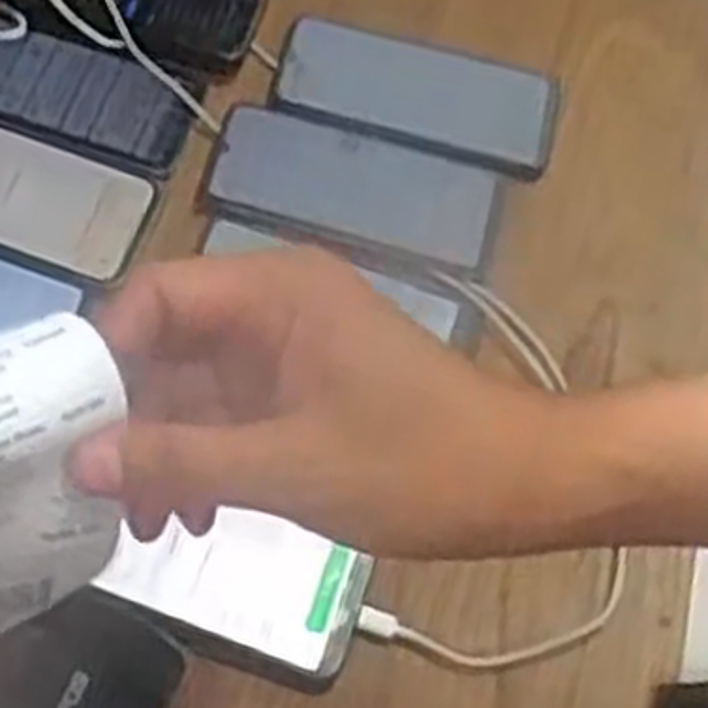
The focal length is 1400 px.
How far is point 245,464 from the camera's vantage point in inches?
14.18

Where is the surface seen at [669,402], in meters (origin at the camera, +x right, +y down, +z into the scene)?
(0.082, 0.013, 0.385)

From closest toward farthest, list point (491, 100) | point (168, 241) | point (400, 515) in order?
point (400, 515) < point (168, 241) < point (491, 100)

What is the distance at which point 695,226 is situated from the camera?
0.822 metres

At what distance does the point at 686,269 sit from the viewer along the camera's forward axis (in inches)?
31.82

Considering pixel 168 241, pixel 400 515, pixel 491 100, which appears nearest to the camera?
pixel 400 515

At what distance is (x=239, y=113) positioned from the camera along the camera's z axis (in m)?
0.801

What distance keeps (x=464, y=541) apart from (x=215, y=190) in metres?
0.443

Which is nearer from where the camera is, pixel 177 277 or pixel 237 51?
pixel 177 277

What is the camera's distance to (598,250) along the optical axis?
80.6cm

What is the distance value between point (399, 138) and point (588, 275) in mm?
133

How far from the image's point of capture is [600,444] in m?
0.376

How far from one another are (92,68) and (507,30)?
277 millimetres

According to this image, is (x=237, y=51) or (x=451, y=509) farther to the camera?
(x=237, y=51)

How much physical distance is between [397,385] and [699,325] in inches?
18.41

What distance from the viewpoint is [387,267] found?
0.785 metres

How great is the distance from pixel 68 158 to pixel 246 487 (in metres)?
0.455

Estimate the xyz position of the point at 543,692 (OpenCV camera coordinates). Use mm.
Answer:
(88, 160, 680)

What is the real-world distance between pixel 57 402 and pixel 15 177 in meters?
0.438

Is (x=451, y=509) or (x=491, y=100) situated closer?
(x=451, y=509)

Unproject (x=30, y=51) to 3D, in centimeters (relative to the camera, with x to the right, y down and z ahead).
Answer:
(-18.9, -17.7, 80.3)

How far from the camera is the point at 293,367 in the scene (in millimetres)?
368

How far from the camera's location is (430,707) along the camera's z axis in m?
0.673
